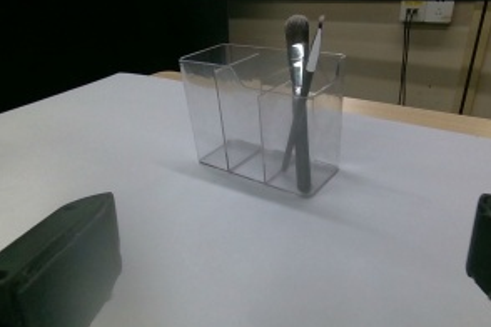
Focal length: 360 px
i wonder if the organizer at column 241, row 114 is wider than 7.2 inches
Yes or no?
No.
what is distance of the organizer at column 241, row 114 to the camera
(Unit: inches) Number only.
11.3
